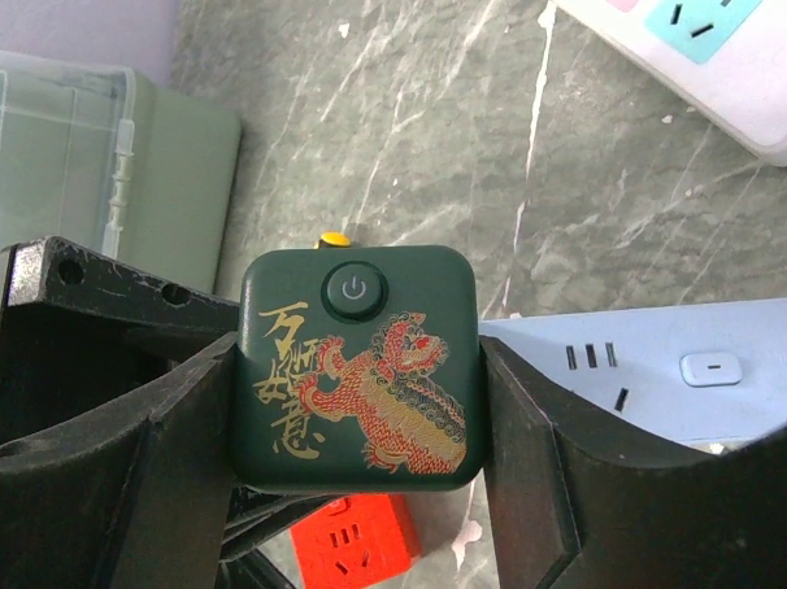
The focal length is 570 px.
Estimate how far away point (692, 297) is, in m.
0.243
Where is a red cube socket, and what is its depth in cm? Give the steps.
Location: (356, 544)
Edge pixels: (298, 557), (414, 527)
Span in the image = sqrt((414 - 298)^2 + (557 - 527)^2) = 120 px
Physical span ≈ 6.6 cm
Depth = focal length * physical span / span in the image = 570 * 6.6 / 120 = 31.4 cm
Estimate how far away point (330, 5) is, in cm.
43.7
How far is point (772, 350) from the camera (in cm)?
16.3
